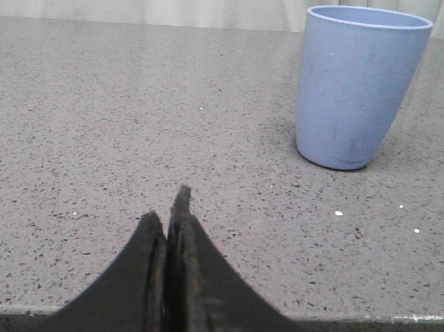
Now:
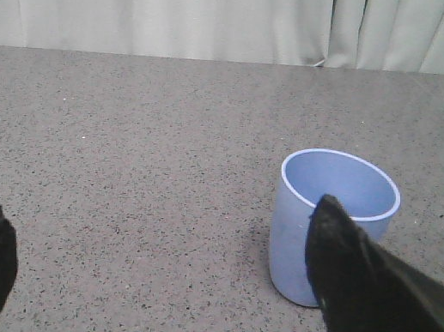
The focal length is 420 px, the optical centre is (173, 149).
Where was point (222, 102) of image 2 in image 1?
[235, 52]
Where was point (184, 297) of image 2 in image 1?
[208, 162]
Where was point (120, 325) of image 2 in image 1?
[142, 177]
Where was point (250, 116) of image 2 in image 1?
[264, 60]
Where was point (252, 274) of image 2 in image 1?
[278, 149]
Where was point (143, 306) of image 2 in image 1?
[166, 166]
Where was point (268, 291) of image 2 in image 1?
[296, 160]
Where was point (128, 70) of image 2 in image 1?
[140, 33]
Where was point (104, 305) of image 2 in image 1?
[124, 165]
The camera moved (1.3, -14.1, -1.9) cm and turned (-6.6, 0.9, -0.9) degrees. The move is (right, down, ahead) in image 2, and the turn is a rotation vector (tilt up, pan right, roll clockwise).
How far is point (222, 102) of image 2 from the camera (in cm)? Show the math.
Same point in image 1: (235, 52)
Lens distortion: small
Without the rotation = (235, 52) rotated by (6.6, -0.9, 0.9) degrees = (232, 1)
Parallax in y = 1 - 102 = -101 px
Pixels from centre = 1 - 149 = -148 px
Depth = (focal length * move down - pixels from centre * move ahead) / parallax = (420 * (-14.1) - (-148) * (-1.9)) / (-101) = (-5922 - 281.2) / (-101) = -6203.2 / (-101) = 61.4 cm
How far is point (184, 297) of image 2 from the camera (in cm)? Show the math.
Same point in image 1: (208, 162)
Lens distortion: small
Without the rotation = (208, 162) rotated by (6.6, -0.9, 0.9) degrees = (202, 114)
Parallax in y = 114 - 297 = -183 px
Pixels from centre = 114 - 149 = -35 px
Depth = (focal length * move down - pixels from centre * move ahead) / parallax = (420 * (-14.1) - (-35) * (-1.9)) / (-183) = (-5922 - 66.5) / (-183) = -5988.5 / (-183) = 32.7 cm
